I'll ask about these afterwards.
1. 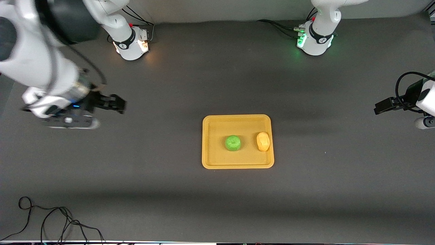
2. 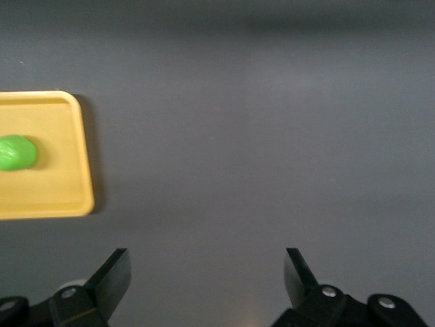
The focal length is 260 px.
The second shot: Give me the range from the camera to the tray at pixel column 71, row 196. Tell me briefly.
It's roughly 22.9 inches from the lens.
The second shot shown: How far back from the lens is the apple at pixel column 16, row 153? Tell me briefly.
I'd say 19.5 inches.
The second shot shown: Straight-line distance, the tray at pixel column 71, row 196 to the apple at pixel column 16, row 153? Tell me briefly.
Estimated: 5.5 inches.
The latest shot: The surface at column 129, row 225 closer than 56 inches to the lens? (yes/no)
yes
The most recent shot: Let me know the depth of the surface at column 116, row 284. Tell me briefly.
The depth is 5.2 inches.
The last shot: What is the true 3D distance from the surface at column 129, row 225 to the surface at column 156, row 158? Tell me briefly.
Around 6.8 inches.
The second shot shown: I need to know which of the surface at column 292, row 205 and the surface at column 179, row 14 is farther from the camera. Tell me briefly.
The surface at column 292, row 205 is farther.
